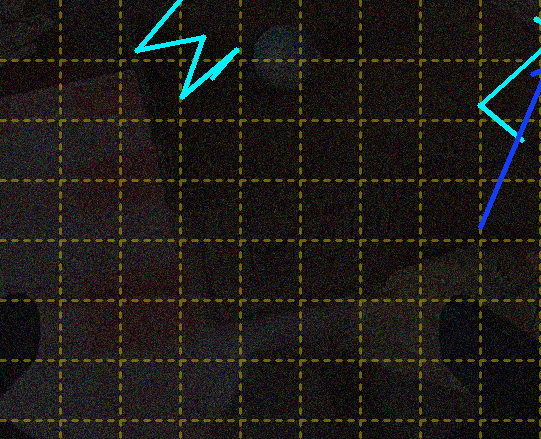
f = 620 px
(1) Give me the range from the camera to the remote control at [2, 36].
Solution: 64.7 cm.
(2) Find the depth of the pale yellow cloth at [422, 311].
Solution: 27.3 cm.
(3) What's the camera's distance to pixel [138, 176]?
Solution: 39.5 cm.
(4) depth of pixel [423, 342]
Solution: 26.3 cm.
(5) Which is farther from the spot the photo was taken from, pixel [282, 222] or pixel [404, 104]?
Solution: Pixel [404, 104].
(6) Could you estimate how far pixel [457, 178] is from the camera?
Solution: 28.3 cm.
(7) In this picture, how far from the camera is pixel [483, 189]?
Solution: 29.4 cm.
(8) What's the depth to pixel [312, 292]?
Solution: 30.1 cm.
